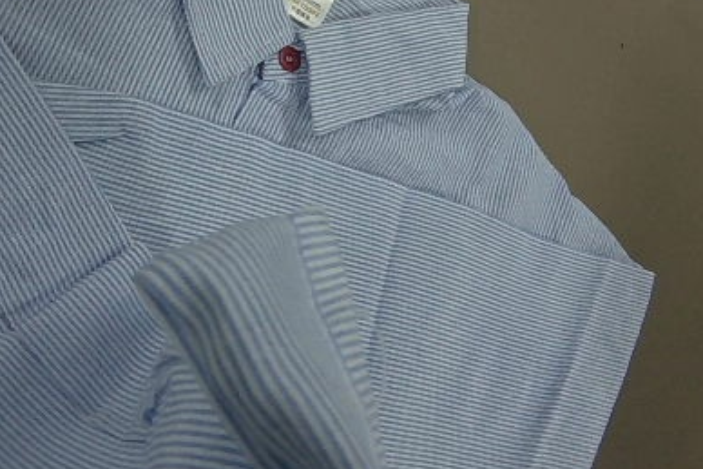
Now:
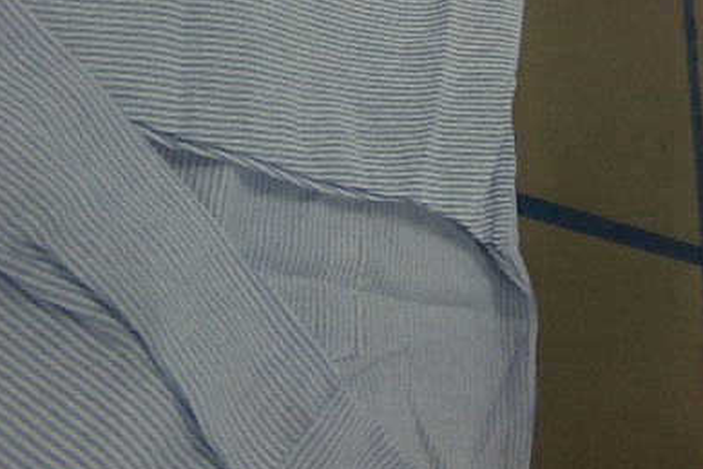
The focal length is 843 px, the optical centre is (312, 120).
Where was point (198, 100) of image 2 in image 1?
out of view
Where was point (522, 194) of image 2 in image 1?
out of view
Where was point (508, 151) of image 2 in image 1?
out of view
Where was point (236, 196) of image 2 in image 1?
out of view
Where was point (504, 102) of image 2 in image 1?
out of view
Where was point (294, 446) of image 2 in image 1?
out of view
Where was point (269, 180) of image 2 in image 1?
out of view
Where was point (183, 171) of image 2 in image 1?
out of view
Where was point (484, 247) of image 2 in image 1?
out of view
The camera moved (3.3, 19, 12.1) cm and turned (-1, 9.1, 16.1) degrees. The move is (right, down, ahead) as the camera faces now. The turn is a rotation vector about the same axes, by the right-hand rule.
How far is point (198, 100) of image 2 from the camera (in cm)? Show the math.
Same point in image 1: out of view, so can't triangulate
Estimated depth ≈ 27.1 cm
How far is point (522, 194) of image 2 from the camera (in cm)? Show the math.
Same point in image 1: out of view, so can't triangulate
Estimated depth ≈ 35.9 cm
